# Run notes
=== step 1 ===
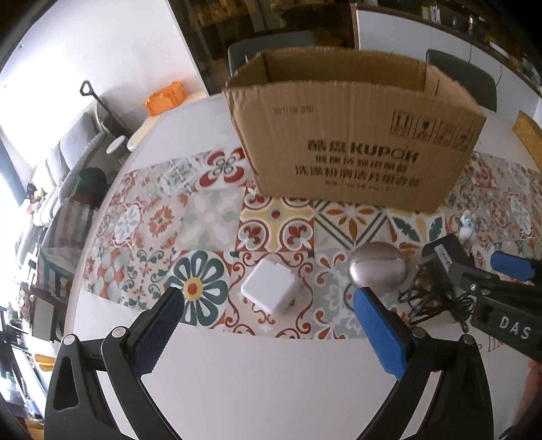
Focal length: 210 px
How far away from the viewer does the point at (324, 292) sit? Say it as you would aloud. Eight inches.
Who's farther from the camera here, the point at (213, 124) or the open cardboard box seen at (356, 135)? The point at (213, 124).
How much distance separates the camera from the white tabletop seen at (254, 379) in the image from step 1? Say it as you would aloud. Seven inches.
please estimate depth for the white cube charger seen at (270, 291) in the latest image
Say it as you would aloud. Seven inches.
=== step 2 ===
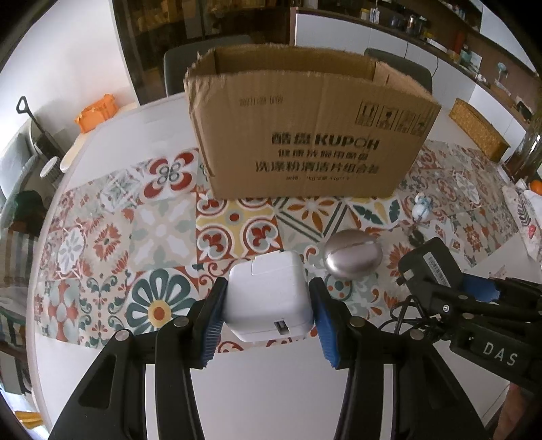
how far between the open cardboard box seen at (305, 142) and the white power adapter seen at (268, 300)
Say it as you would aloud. Five inches.
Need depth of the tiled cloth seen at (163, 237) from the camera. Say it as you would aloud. Nine inches.
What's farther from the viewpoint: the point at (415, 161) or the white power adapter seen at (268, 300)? The point at (415, 161).
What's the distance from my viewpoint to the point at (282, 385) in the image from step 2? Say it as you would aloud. Six inches.
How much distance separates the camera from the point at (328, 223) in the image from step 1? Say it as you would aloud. Nine inches.
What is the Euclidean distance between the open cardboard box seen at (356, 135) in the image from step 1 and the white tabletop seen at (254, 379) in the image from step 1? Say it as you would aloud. Ten inches.
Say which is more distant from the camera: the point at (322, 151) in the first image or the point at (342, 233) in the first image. The point at (342, 233) in the first image.
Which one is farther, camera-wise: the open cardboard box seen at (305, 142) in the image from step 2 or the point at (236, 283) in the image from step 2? The open cardboard box seen at (305, 142) in the image from step 2.
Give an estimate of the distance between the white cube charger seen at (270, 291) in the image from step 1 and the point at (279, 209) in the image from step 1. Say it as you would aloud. Four inches.
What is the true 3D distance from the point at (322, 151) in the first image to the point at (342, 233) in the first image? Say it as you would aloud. Four inches.
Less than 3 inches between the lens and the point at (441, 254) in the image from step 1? No.
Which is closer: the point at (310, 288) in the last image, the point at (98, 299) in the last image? The point at (310, 288) in the last image.
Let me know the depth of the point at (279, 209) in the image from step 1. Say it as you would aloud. Ten inches.
